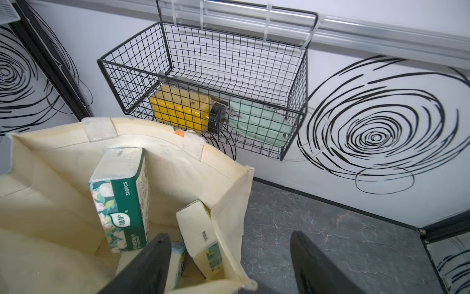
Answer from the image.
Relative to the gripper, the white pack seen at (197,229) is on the left.
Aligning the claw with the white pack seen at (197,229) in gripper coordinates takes 6.2 cm to the left and 17.6 cm down.
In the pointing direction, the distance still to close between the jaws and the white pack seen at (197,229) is 14.5 cm.
